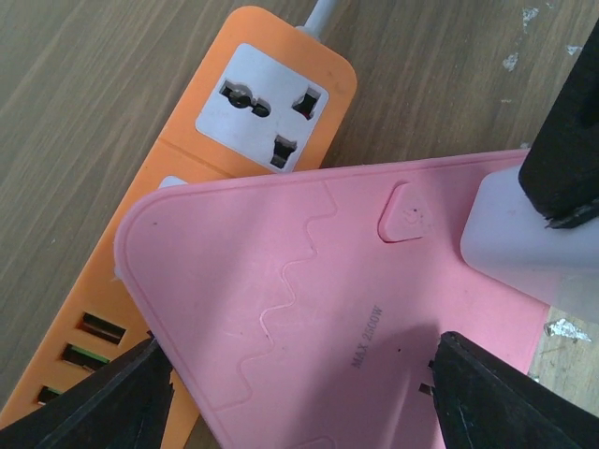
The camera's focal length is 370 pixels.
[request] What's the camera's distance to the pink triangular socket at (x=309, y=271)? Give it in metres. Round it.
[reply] 0.09
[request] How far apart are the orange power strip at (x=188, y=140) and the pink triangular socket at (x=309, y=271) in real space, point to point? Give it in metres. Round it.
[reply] 0.06
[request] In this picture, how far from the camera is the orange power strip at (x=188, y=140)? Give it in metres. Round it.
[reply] 0.11
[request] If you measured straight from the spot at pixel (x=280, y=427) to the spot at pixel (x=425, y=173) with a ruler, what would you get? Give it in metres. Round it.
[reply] 0.07
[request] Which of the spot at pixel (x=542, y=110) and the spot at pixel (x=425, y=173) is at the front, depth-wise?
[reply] spot at pixel (x=425, y=173)
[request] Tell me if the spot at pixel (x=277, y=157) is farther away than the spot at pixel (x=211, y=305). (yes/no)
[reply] Yes
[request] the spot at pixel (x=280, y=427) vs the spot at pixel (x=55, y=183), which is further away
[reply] spot at pixel (x=55, y=183)
